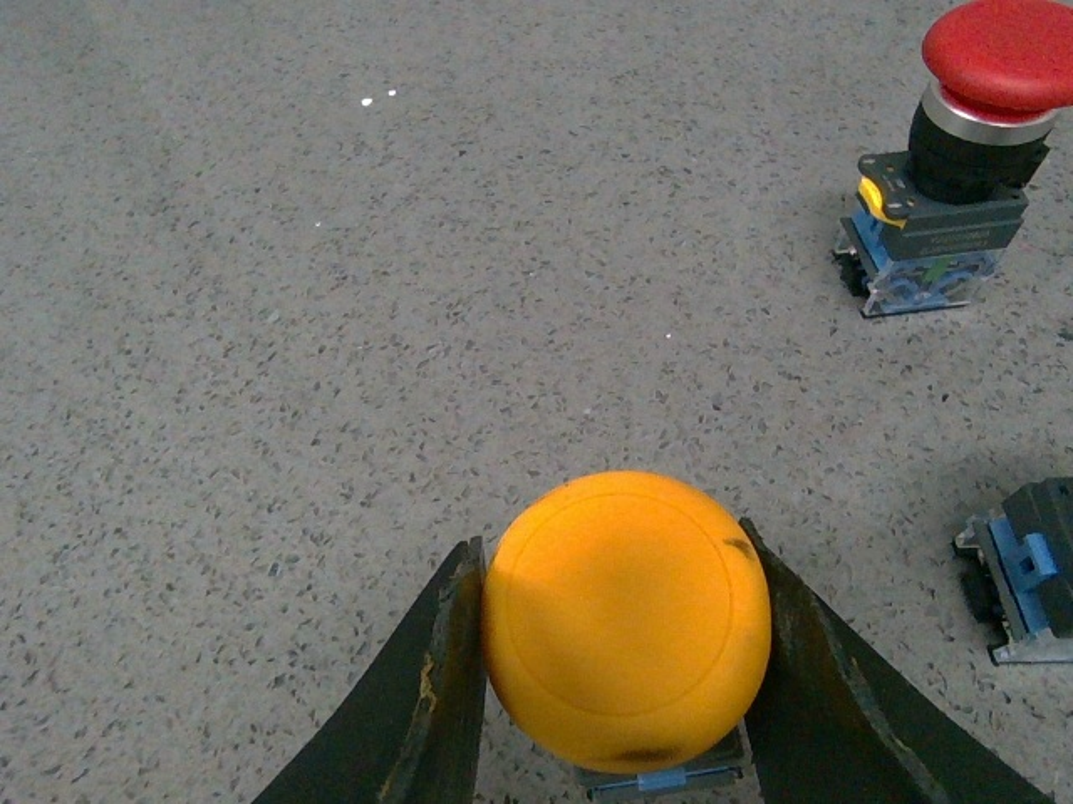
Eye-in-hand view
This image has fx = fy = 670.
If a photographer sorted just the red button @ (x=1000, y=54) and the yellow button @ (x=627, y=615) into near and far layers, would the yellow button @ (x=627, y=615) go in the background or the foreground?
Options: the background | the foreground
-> the foreground
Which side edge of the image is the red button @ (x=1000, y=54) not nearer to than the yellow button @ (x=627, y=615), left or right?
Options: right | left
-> left
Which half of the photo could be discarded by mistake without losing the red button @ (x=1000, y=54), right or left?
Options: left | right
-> left
